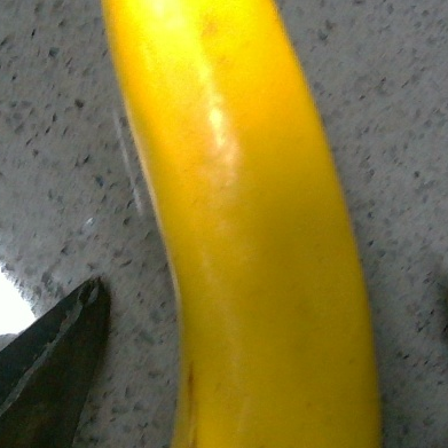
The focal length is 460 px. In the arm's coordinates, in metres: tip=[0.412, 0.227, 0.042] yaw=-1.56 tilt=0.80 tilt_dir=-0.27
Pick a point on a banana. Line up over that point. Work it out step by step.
Banana: pixel (278, 372)
Going straight down, the gripper lands at: (275, 288)
Offset right in the image ≈ -0.007 m
Offset up in the image ≈ -0.014 m
Image right, in the arm's axes = (cos(yaw), sin(yaw)) = (cos(-1.56), sin(-1.56)) = (0.011, -1.000)
Image up, in the arm's axes = (-sin(yaw), cos(yaw)) = (1.000, 0.011)
Move = offset right × image right + offset up × image up = -0.007 × (0.011, -1.000) + (-0.014) × (1.000, 0.011) = (-0.014, 0.007) m
Goal = tip + move = (0.412, 0.227) + (-0.014, 0.007) = (0.398, 0.234) m
Distance to move = √((-0.014)² + 0.007²) = 0.016 m
Already lined up (within 0.02 m)? 0.016 < 0.02, so yes
